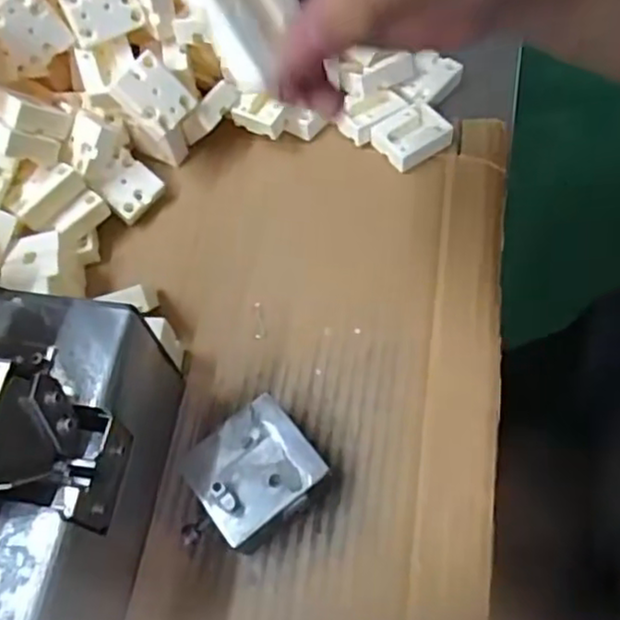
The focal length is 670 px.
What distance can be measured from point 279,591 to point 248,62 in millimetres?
204

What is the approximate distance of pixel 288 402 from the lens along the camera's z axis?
0.311 m

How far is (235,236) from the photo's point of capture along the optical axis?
358 mm

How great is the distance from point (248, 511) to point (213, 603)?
1.66 inches

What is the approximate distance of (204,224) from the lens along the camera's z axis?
36.3 centimetres

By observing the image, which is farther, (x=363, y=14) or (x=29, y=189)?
(x=29, y=189)

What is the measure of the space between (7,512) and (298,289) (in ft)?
0.559

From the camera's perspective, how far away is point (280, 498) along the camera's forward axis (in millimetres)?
269

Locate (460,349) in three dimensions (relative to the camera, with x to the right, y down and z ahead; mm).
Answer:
(72, 19, 320)

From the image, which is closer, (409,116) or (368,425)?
(368,425)

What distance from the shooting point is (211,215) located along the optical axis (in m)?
0.365

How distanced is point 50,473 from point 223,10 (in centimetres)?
15.7

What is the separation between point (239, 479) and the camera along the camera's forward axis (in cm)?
27.4

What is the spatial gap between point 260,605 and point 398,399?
0.106 metres

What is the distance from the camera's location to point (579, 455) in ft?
1.249

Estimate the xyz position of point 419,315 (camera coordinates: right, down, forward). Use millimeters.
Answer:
(53, 2, 328)

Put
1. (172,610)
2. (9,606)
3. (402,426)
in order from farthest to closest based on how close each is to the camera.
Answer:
(402,426) → (172,610) → (9,606)

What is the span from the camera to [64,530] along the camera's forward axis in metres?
0.216

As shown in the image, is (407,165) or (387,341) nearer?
(387,341)

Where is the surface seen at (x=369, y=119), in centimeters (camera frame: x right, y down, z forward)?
(3.3, -10.5, 36.9)

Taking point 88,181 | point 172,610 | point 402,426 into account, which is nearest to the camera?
point 172,610

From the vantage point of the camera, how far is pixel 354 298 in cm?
33.5

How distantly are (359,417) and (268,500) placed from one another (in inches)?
2.36
